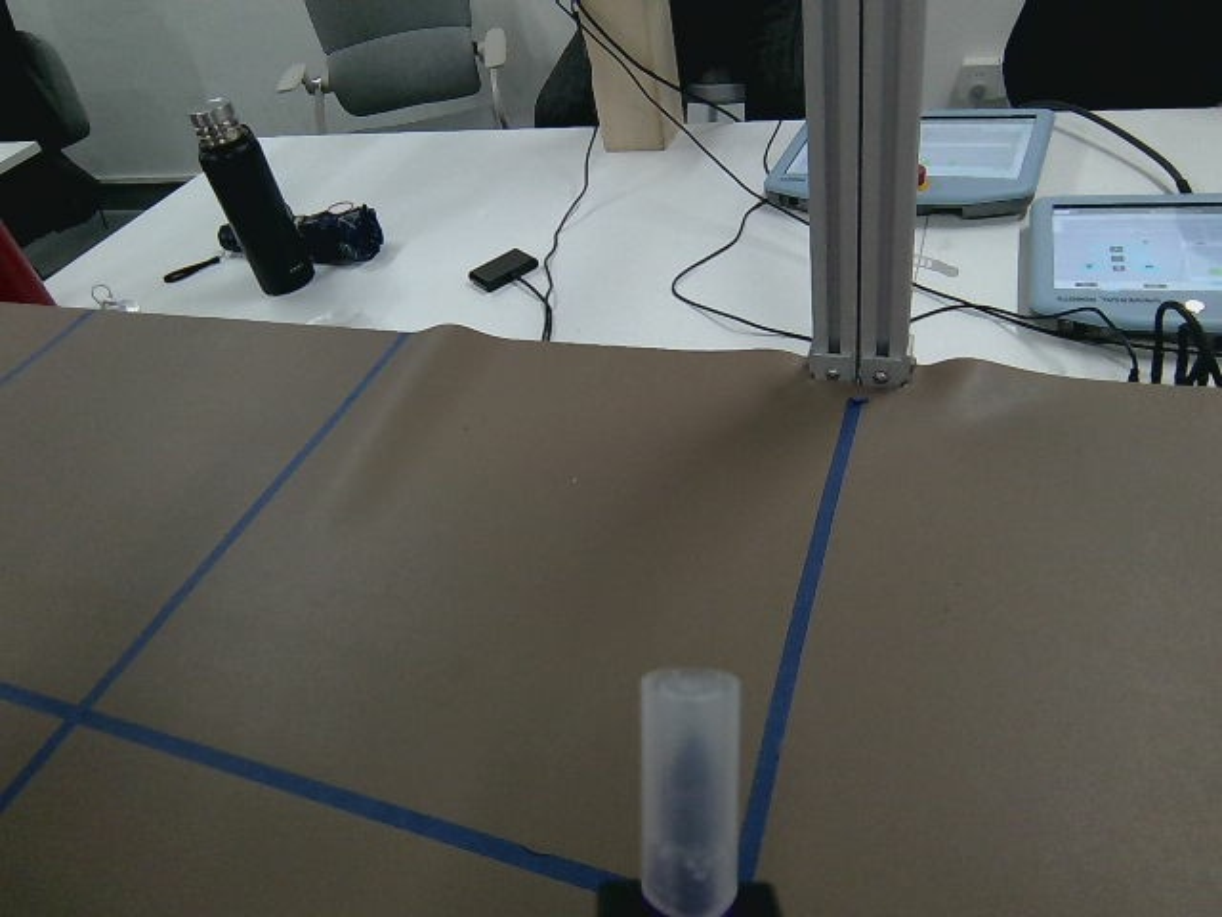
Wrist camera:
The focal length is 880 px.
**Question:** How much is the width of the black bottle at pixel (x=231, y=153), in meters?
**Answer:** ~0.067 meters

